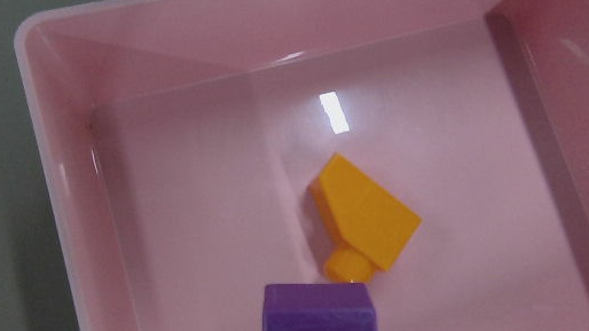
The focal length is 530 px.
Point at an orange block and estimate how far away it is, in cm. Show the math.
Position in the image: (370, 225)
Edges: (315, 201), (393, 262)
Span in pixels = sqrt((393 - 315)**2 + (262 - 201)**2) = 99 px
Physical span ~ 5.7 cm
Distance from the camera = focal length * physical span / span in pixels = 530 * 5.7 / 99 = 30.5 cm
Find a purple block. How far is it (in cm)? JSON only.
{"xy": [320, 326], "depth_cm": 13.1}
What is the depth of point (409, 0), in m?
0.32
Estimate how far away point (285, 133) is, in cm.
34.0
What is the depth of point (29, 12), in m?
0.33
